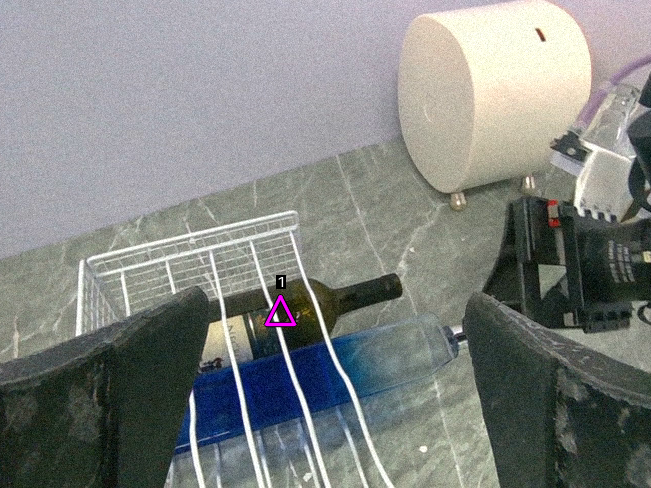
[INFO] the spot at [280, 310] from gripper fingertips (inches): 11.8
